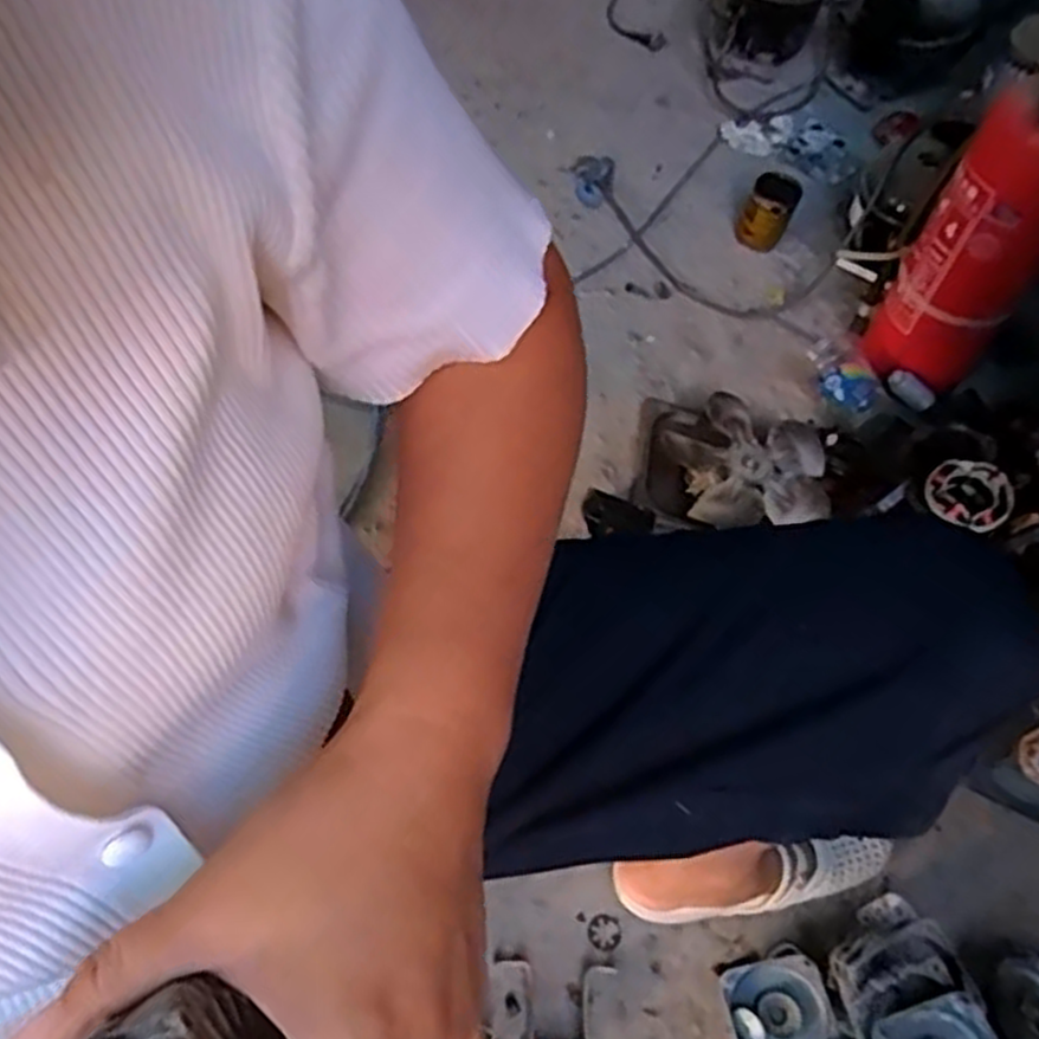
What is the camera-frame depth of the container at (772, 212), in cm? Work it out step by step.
Edge pixels: (785, 174), (748, 248)
Physical span across the line of sight ≈ 11.8 cm
Apparent span = √((785 - 748)² + (248 - 174)²) = 83 px
Focal length ≈ 910 px
Depth = focal length × physical span / apparent span = 910 × 11.8 / 83 = 129.4 cm
